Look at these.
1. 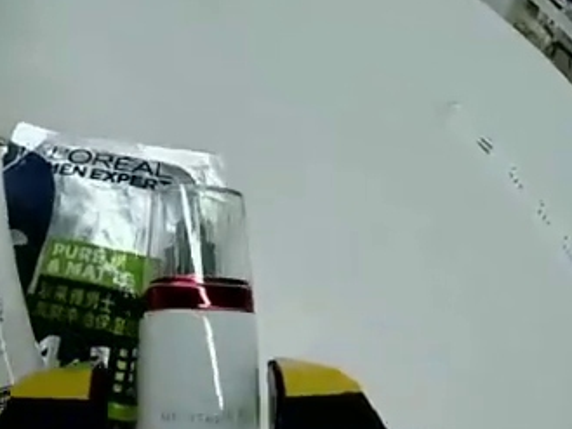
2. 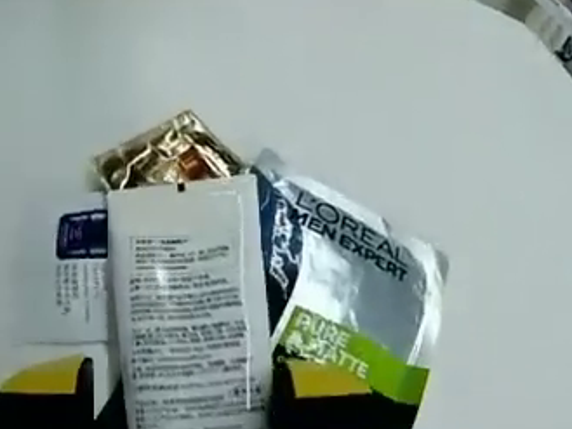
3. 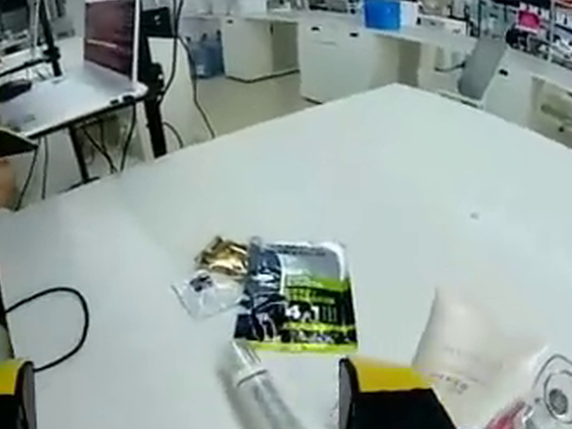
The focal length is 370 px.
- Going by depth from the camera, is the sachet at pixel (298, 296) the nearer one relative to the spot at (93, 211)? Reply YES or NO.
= YES
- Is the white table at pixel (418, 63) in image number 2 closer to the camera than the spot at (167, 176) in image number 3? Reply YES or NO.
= YES
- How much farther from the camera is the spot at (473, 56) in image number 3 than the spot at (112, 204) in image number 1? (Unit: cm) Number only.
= 166.8
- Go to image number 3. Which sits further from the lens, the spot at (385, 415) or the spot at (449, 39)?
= spot at (449, 39)
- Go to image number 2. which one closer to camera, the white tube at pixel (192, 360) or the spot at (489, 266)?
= white tube at pixel (192, 360)
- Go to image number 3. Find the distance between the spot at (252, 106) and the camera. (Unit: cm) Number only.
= 291.4
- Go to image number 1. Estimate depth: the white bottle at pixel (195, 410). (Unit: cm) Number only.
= 9.2
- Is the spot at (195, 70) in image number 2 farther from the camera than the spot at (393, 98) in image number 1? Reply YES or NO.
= NO
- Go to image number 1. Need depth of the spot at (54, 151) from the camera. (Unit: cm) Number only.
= 16.1
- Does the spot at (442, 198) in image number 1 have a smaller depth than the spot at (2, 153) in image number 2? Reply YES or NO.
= NO
